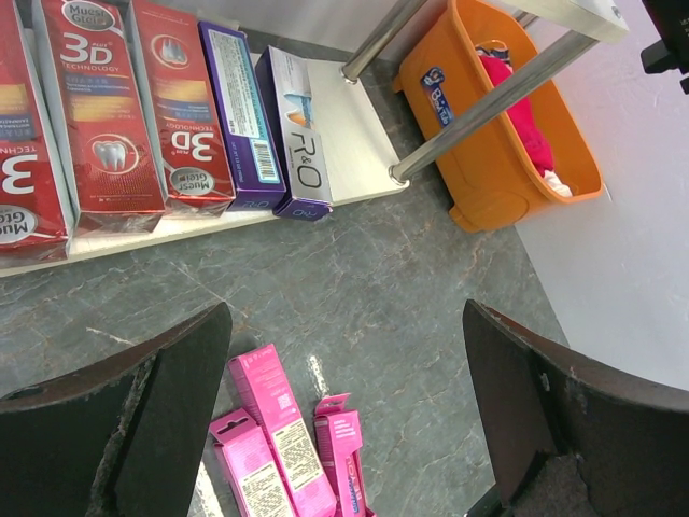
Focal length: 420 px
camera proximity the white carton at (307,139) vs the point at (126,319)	point at (126,319)
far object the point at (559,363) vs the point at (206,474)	point at (206,474)
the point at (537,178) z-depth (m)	0.582
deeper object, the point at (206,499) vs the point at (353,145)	point at (353,145)
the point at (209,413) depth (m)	0.128
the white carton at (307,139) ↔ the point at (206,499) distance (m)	0.341
